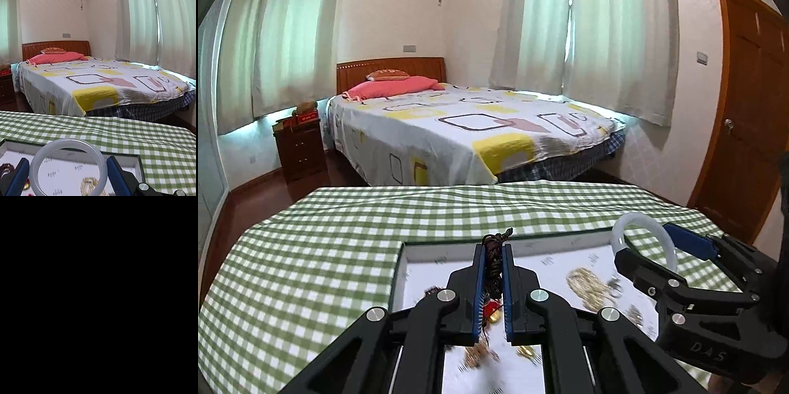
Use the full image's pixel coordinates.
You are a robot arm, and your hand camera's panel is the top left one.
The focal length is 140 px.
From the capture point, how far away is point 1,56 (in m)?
1.857

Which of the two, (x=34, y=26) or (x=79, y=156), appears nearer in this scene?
(x=79, y=156)

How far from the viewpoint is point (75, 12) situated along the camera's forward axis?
8.245 ft

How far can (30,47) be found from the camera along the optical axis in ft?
7.071

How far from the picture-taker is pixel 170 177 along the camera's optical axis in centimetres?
24.9

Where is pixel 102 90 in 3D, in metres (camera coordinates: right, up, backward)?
(0.018, 0.033, -0.601)

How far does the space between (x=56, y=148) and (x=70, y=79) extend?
663 millimetres

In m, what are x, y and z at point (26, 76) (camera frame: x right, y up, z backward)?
(-0.748, 0.253, -1.348)

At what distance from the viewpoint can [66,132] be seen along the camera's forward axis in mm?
379

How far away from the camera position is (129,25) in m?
1.808

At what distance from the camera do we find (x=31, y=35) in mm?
2161

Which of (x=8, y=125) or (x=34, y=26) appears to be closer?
(x=8, y=125)

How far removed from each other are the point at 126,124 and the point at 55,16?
2.661 metres

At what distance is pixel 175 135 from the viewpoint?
44.9cm

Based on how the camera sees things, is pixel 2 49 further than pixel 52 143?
Yes

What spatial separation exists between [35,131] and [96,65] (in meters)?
1.220

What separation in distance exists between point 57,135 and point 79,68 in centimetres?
97.6
